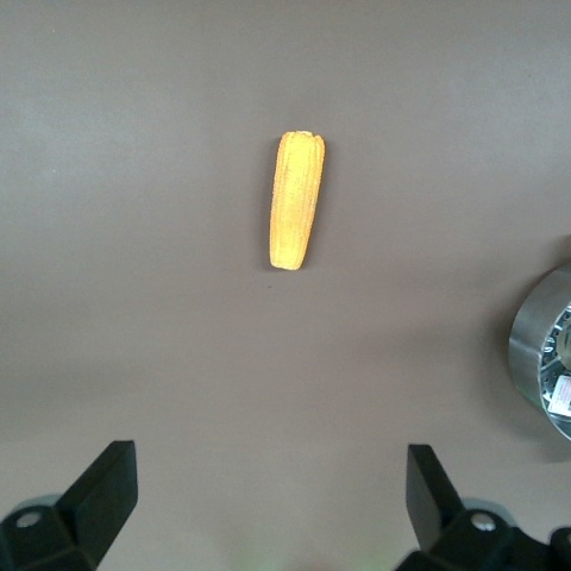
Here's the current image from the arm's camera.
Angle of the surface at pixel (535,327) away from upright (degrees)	1
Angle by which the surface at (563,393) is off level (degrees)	5
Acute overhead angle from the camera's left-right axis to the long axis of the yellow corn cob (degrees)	81
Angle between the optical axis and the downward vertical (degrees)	12
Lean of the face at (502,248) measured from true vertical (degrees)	90
